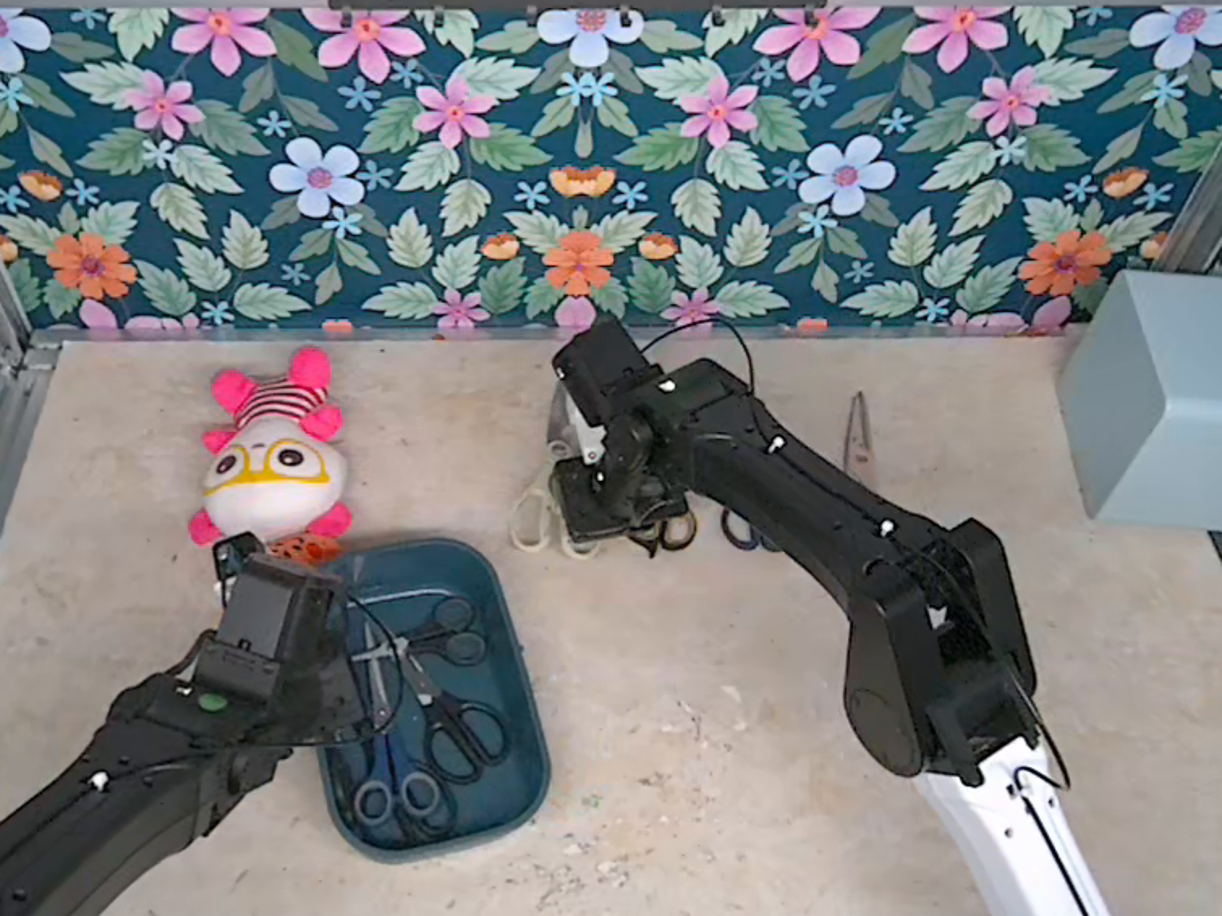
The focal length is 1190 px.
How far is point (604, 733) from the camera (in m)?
0.954
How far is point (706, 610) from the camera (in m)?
1.029
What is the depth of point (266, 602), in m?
0.688
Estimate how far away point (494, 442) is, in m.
1.149
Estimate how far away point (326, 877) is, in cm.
87.8
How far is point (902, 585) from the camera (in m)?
0.642
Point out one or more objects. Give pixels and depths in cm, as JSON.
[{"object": "grey cube box", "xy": [1188, 400], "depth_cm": 96.7}]
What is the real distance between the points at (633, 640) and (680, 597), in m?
0.063
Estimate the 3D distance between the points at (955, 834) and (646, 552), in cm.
42.2
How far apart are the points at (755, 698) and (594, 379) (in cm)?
30.8
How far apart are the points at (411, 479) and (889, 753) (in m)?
0.565
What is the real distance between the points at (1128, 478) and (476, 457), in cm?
57.5
